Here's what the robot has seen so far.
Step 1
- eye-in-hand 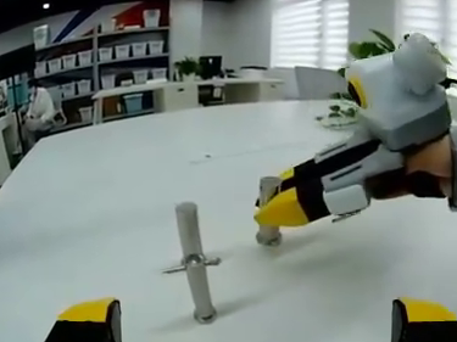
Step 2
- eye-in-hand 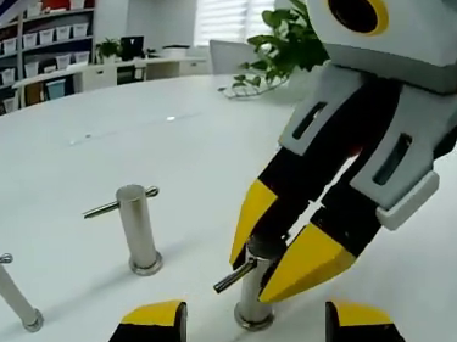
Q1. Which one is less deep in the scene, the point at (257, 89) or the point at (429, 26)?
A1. point at (429, 26)

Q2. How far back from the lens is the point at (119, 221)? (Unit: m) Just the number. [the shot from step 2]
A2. 0.22

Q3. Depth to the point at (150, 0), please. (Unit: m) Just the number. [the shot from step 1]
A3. 4.28

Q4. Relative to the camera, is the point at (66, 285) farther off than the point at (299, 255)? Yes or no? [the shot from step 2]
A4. Yes

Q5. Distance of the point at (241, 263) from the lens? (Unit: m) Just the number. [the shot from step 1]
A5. 0.24

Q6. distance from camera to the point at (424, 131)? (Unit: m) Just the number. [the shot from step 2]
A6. 0.08

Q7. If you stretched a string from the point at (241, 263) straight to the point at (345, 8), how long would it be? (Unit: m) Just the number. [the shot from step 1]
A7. 3.31

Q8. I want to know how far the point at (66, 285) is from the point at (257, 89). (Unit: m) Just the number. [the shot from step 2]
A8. 0.82

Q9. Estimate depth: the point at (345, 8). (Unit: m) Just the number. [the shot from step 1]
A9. 2.44

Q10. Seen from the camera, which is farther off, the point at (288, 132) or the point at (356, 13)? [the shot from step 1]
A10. point at (356, 13)

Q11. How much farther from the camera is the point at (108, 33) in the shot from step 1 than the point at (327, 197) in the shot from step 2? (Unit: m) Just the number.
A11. 3.82

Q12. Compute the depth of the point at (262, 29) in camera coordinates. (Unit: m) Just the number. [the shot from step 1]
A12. 4.06

